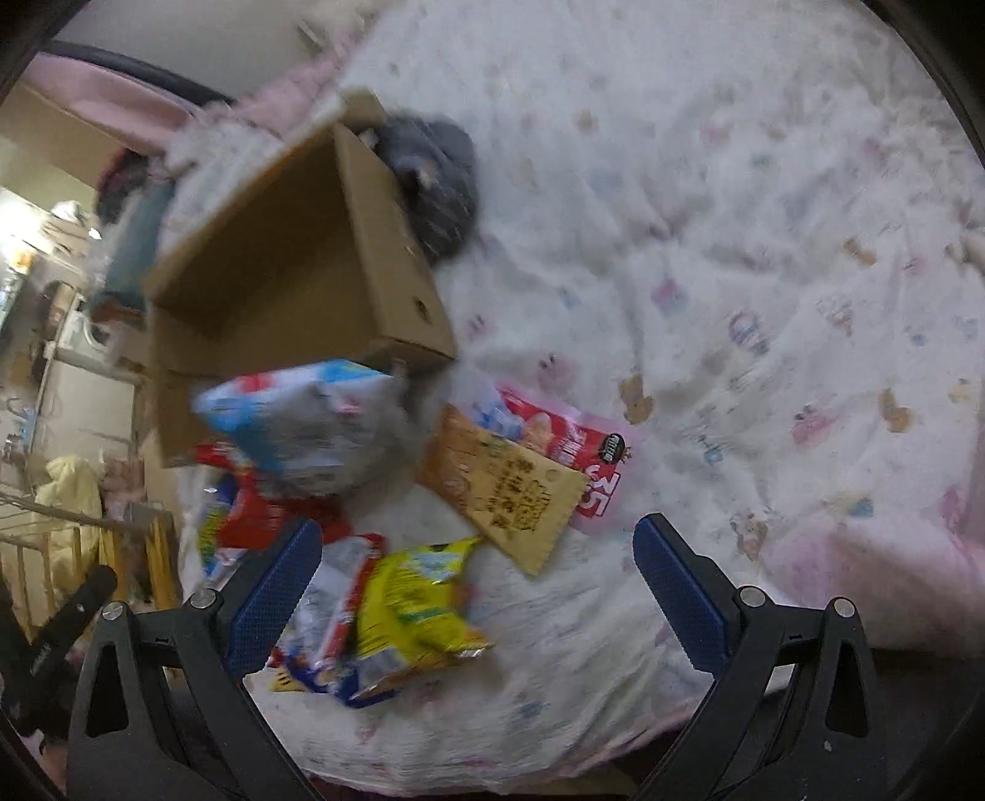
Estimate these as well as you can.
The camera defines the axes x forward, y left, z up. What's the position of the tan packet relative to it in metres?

0.201, -0.022, -0.047

